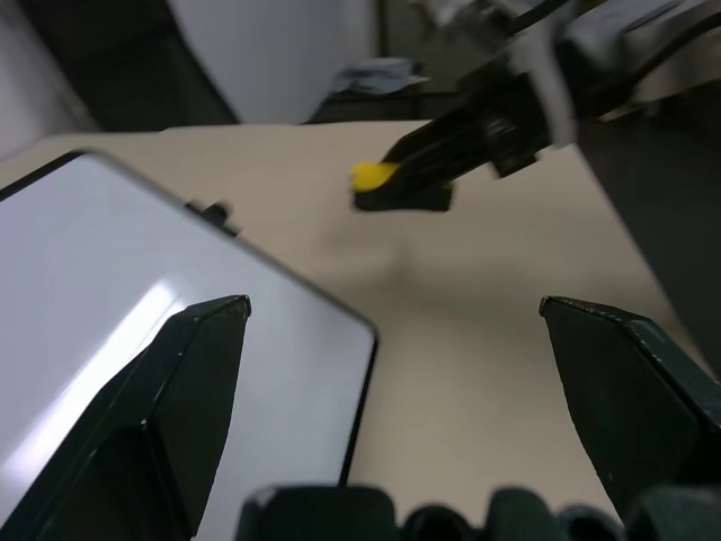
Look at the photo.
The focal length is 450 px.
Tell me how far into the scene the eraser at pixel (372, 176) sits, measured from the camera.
0.295 metres
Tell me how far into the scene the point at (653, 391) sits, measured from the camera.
0.067 metres
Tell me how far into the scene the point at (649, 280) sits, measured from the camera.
0.322 metres
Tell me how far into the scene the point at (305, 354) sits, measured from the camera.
0.235 metres
